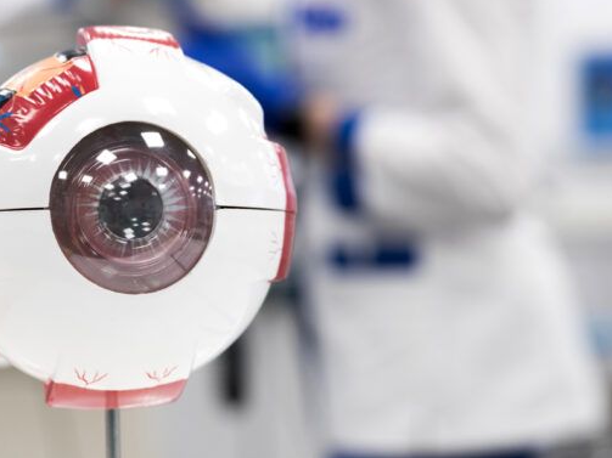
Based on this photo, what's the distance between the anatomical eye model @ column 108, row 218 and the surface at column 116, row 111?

4.3 centimeters

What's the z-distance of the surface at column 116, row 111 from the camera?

76.3 centimeters

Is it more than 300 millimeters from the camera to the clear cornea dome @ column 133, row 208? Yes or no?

yes

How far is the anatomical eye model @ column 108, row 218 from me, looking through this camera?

76.2 centimeters

